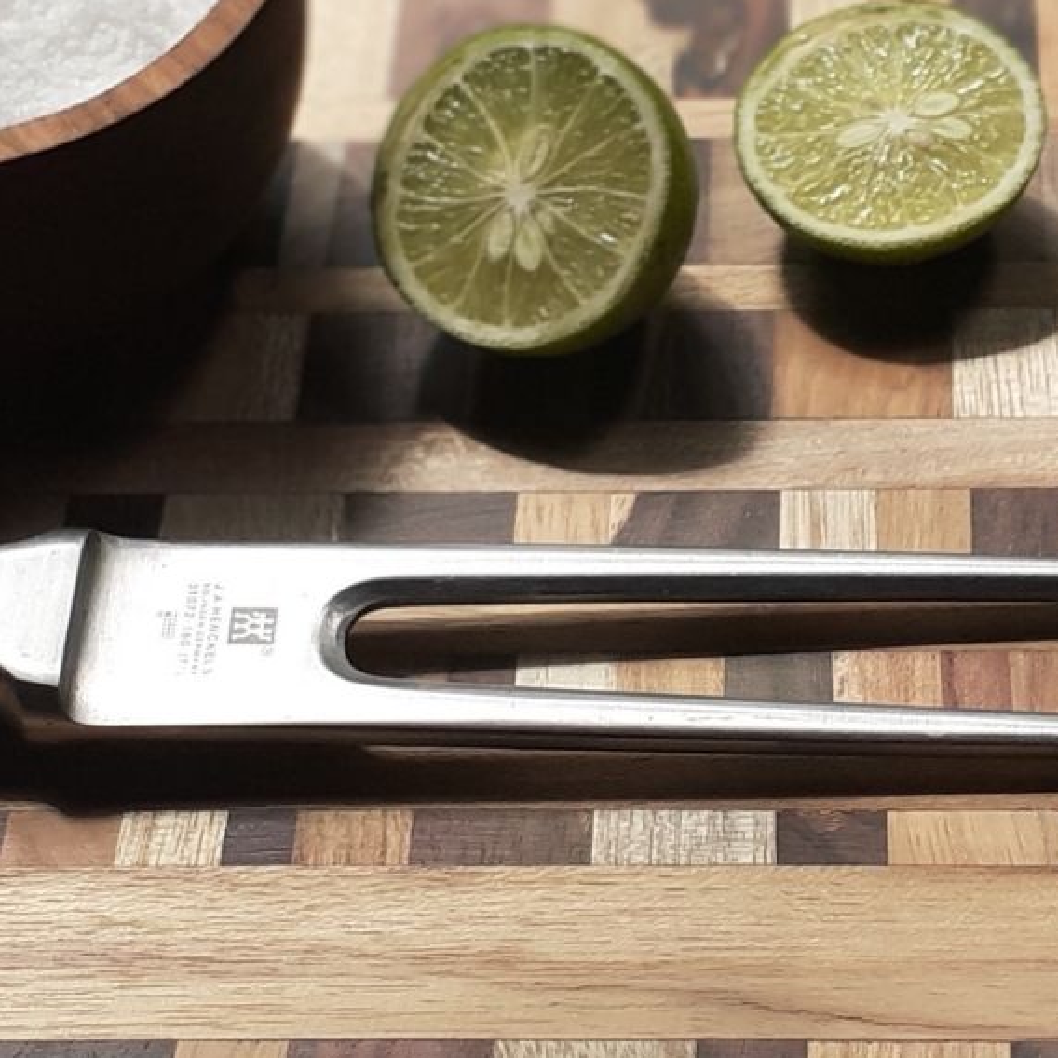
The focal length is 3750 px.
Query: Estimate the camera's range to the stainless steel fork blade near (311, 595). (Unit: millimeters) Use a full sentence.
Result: Relative to the camera, the stainless steel fork blade near (311, 595) sits at a depth of 398 mm.
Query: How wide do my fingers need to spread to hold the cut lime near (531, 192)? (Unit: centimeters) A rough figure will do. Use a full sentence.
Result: A grasp on the cut lime near (531, 192) requires a jaw opening of about 4 cm.
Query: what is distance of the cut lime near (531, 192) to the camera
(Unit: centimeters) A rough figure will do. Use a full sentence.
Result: The cut lime near (531, 192) lies at roughly 43 cm from the camera.
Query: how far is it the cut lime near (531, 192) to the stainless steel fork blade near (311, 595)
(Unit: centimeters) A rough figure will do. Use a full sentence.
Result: The Euclidean distance from the cut lime near (531, 192) to the stainless steel fork blade near (311, 595) measures 6 cm.
